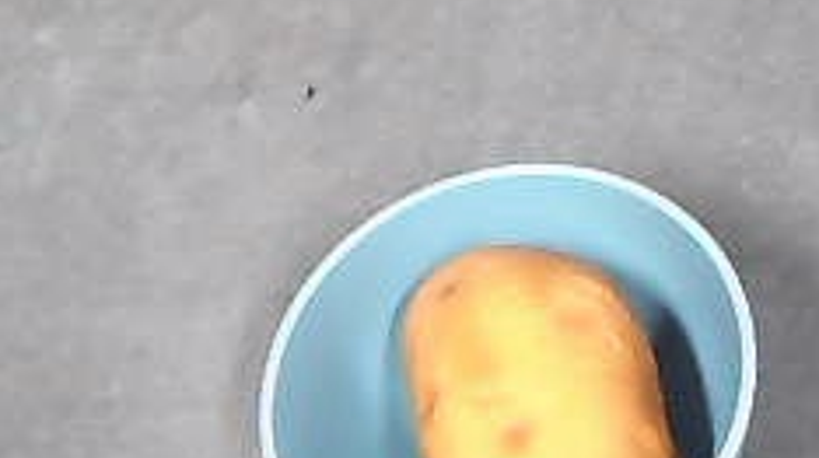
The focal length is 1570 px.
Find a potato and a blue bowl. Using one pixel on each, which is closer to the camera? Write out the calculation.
Potato: pixel (533, 372), depth ≈ 37.1 cm
Blue bowl: pixel (337, 442), depth ≈ 41.4 cm
Comparison: 37.1 < 41.4
Answer: potato
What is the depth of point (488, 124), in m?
0.480
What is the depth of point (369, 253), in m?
0.413
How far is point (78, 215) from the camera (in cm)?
53.0
